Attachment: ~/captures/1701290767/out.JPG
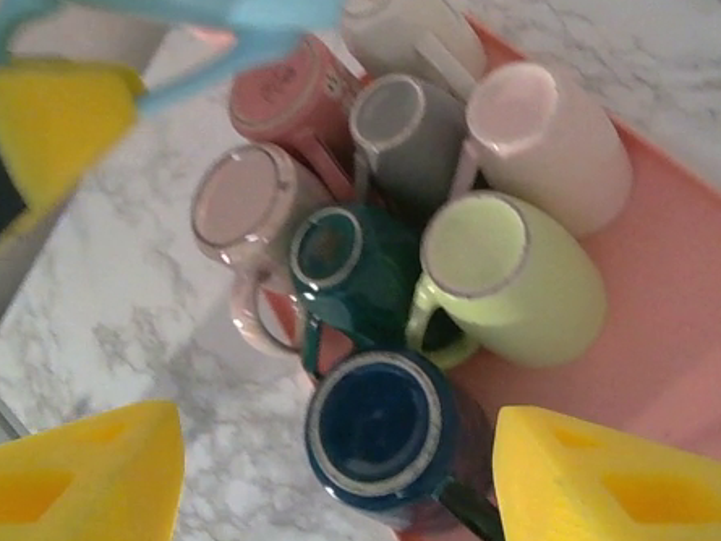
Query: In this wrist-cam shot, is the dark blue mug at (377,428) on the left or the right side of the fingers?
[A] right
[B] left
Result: [A]
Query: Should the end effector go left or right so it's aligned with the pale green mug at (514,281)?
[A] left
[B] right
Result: [B]
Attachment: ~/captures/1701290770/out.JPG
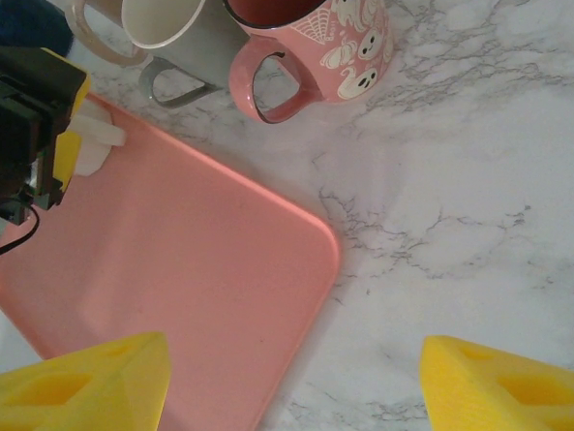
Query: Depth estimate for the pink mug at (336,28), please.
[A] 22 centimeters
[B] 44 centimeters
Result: [A]
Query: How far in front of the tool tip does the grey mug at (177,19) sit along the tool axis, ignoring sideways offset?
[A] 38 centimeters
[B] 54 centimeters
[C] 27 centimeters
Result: [C]
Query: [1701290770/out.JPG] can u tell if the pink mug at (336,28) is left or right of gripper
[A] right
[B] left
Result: [A]
